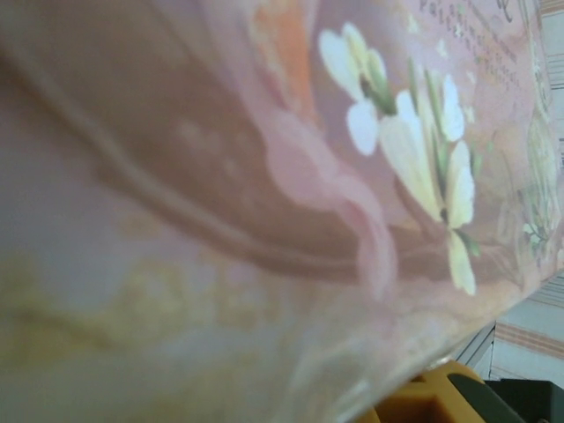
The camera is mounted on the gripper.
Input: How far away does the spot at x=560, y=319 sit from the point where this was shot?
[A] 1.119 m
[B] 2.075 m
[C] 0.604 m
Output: [C]
